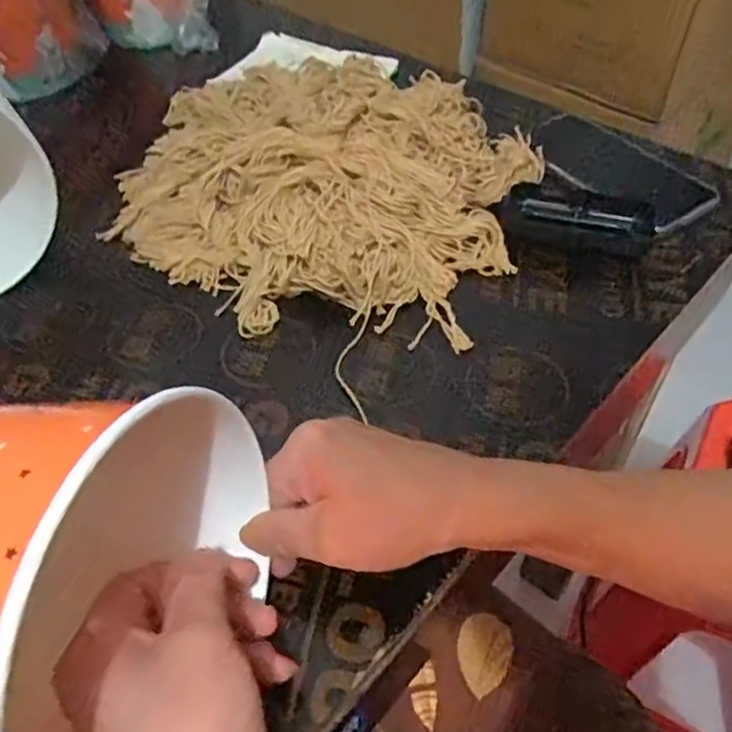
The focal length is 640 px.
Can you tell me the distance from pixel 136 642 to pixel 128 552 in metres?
0.063

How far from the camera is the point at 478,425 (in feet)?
1.264

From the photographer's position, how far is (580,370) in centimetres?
41.1

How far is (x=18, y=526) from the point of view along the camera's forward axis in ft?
0.572

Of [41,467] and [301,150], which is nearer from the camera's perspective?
[41,467]

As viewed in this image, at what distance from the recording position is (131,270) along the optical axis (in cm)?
47.7

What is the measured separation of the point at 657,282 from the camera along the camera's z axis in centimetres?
45.6

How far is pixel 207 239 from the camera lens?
1.549 feet

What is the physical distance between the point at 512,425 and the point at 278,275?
0.190 meters

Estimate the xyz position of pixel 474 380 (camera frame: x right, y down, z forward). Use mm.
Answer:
(69, 9, 405)

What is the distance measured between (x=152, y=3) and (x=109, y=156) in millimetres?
163

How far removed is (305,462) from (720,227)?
1.316 ft

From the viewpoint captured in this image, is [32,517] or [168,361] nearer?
[32,517]

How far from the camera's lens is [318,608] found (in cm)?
31.7

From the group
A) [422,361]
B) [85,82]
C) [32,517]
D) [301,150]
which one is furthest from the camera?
[85,82]

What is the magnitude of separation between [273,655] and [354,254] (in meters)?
0.257

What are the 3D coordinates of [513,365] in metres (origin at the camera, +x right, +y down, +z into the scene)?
(0.096, 0.000, 0.412)

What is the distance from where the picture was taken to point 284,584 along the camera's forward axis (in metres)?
0.321

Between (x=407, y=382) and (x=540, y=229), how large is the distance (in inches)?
6.95

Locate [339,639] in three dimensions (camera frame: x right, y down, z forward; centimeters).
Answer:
(-1.3, 13.2, 30.8)

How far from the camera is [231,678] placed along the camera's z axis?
226 mm

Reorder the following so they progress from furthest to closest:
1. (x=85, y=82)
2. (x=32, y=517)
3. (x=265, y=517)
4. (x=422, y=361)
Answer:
(x=85, y=82) → (x=422, y=361) → (x=265, y=517) → (x=32, y=517)

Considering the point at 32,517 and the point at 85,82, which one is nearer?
the point at 32,517
